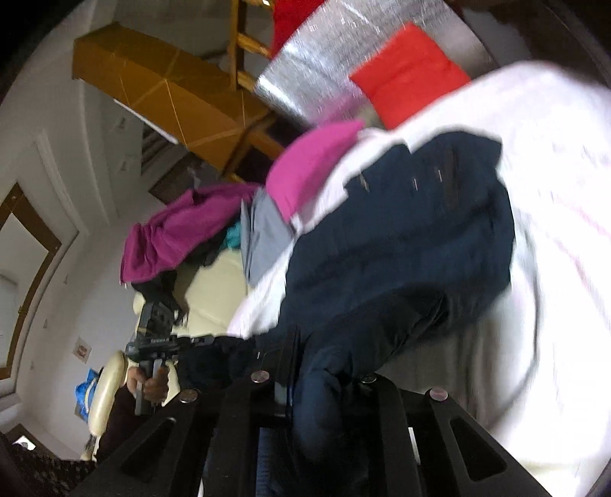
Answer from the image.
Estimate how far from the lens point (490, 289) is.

roughly 16.3 centimeters

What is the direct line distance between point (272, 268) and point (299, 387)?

roughly 76.2 centimeters

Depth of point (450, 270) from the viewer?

roughly 20.6 centimeters

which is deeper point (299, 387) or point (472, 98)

point (472, 98)

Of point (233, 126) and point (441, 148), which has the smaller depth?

point (441, 148)

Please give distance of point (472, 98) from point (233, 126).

roughly 100.3 centimeters

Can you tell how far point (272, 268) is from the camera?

roughly 82.7 centimeters

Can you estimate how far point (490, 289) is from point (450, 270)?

roughly 5.0 centimeters

